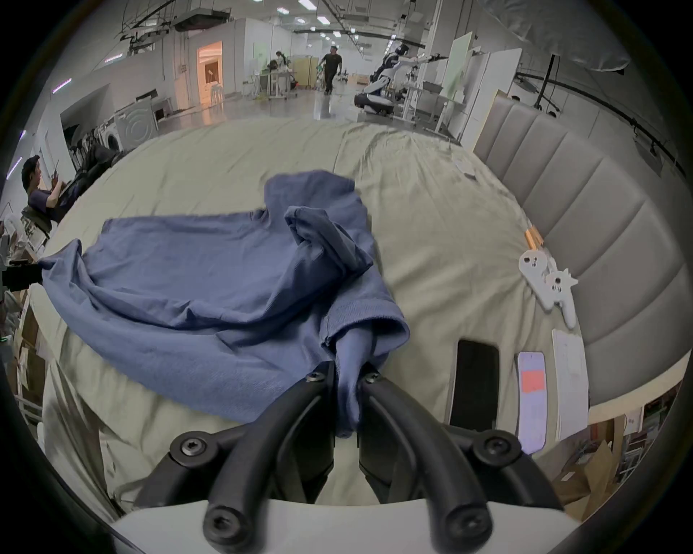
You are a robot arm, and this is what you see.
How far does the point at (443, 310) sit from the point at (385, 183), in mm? ~309mm
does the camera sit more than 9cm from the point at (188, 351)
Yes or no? Yes
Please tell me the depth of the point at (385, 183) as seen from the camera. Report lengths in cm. ~42.2cm
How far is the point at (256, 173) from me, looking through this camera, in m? ~0.397m
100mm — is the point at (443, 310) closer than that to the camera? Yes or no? No
